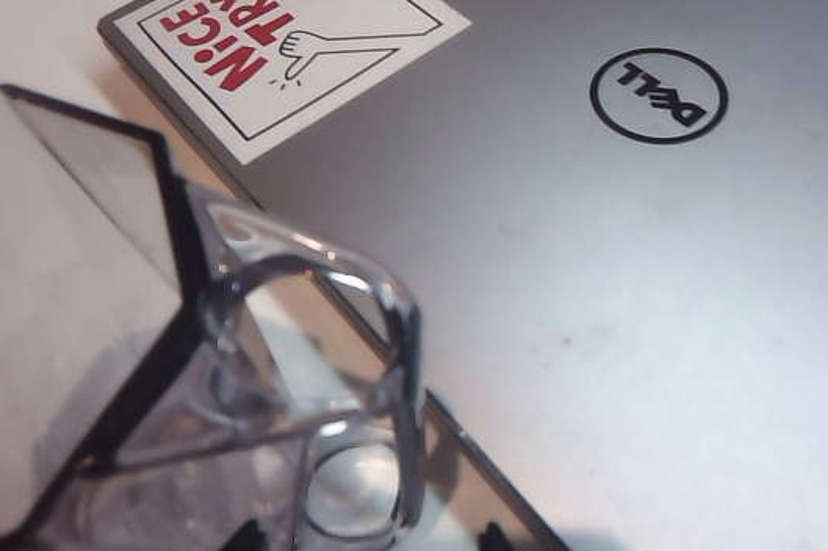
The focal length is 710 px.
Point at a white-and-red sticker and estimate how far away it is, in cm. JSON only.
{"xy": [284, 32], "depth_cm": 24.4}
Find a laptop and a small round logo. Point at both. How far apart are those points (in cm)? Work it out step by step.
Laptop: at (639, 163), depth: about 20.2 cm
Small round logo: at (656, 94), depth: about 21.6 cm
Difference in the image plane: about 2.4 cm
Depth difference = 21.6 - 20.2 = 1.4 cm
Total distance = sqrt(difference in the image plane^2 + depth difference^2) = sqrt(2.4^2 + 1.4^2) = 2.8 cm
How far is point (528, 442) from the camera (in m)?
0.16
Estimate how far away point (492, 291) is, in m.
0.18
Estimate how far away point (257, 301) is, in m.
0.21
